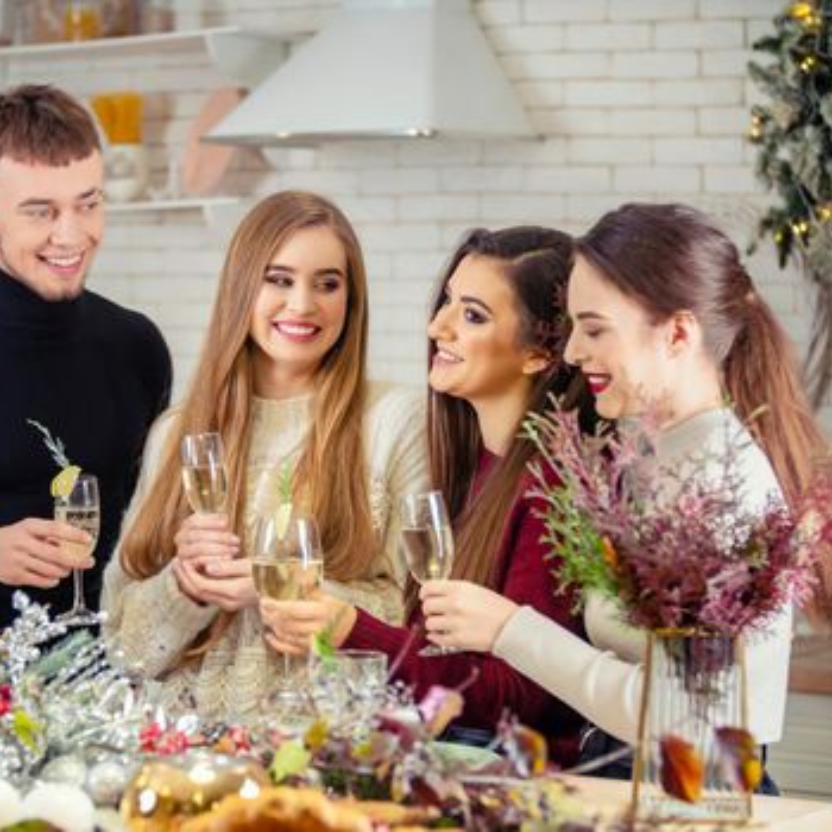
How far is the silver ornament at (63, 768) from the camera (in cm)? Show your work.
Opposite edges: (43, 766), (87, 773)
True size ≈ 4.9 cm
Size in the image = sqrt((87 - 43)^2 + (773 - 766)^2) = 45 px
Focal length ≈ 2140 px
Distance = focal length * true size / size in the image = 2140 * 4.9 / 45 = 233.0 cm
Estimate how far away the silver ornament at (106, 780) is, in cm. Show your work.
Opposite edges: (122, 755), (97, 805)
True size ≈ 6.1 cm
Size in the image = sqrt((122 - 97)^2 + (805 - 755)^2) = 56 px
Distance = focal length * true size / size in the image = 2140 * 6.1 / 56 = 233.1 cm
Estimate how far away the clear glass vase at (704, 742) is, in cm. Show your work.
Opposite edges: (704, 632), (692, 829)
True size ≈ 21.5 cm
Size in the image = sqrt((704 - 692)^2 + (829 - 632)^2) = 197 px
Distance = focal length * true size / size in the image = 2140 * 21.5 / 197 = 233.6 cm
